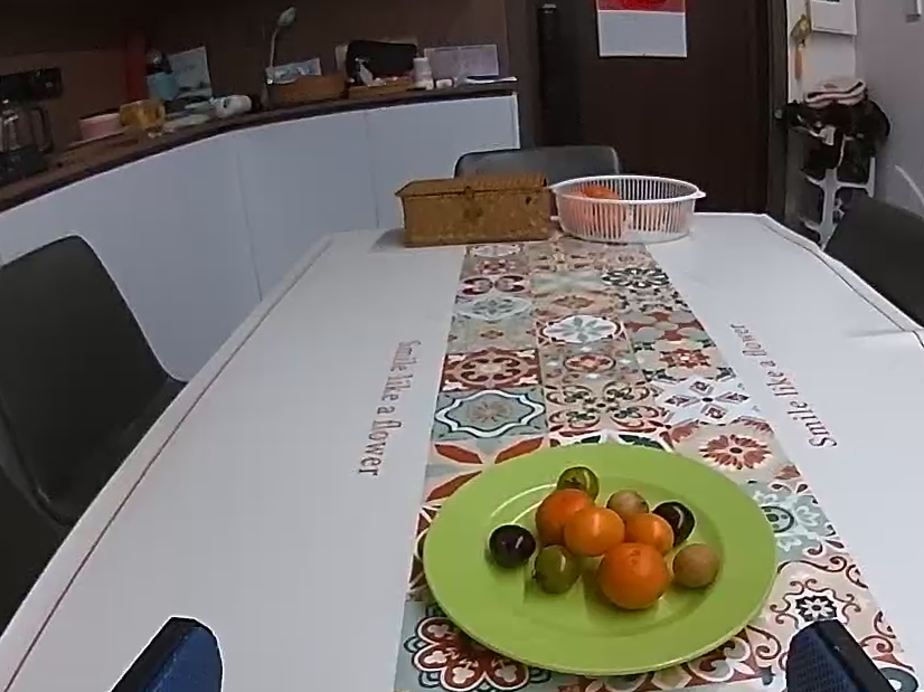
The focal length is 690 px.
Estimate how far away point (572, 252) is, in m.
1.07
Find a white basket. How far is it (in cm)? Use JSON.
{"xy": [651, 211], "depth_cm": 106.1}
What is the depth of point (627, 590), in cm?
37.4
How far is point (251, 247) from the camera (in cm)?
203.2
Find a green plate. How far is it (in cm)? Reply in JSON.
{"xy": [569, 629], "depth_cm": 37.2}
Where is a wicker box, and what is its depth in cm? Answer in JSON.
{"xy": [496, 206], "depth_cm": 111.8}
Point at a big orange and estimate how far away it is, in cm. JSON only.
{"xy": [632, 575], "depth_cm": 37.4}
